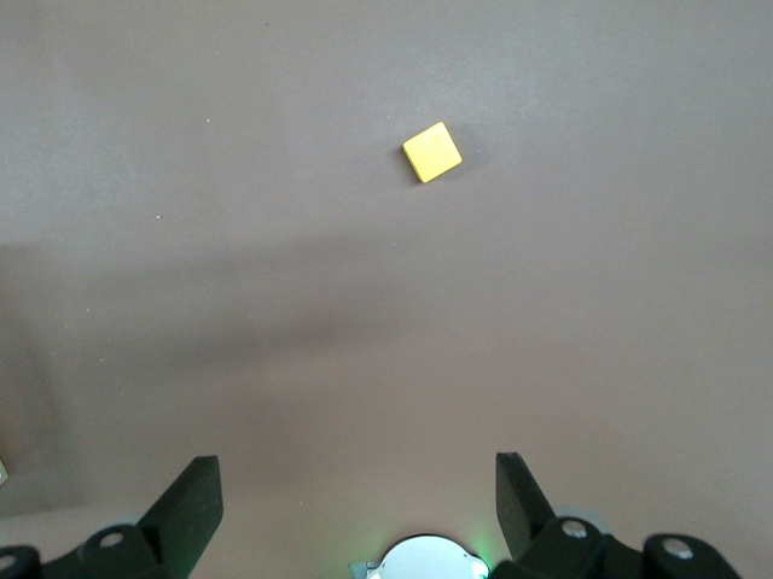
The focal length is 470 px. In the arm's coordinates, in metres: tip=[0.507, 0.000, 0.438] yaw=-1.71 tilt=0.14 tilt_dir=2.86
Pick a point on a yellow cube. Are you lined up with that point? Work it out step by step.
Yellow cube: at (433, 153)
Spot straight below the gripper: (384, 251)
Gap right in the picture ≈ 0.057 m
Gap up in the picture ≈ 0.117 m
Picture right, in the arm's axes = (cos(yaw), sin(yaw)) = (cos(-1.71), sin(-1.71)) = (-0.139, -0.990)
Picture up, in the arm's axes = (-sin(yaw), cos(yaw)) = (0.990, -0.139)
Move = gap right × picture right + gap up × picture up = 0.057 × (-0.139, -0.990) + 0.117 × (0.990, -0.139) = (0.108, -0.073) m
Target = tip + move = (0.507, 0.000) + (0.108, -0.073) = (0.615, -0.073) m
Distance to move = √(0.108² + (-0.073)²) = 0.130 m
Lined up (within 0.02 m)? 0.130 ≥ 0.02, so no
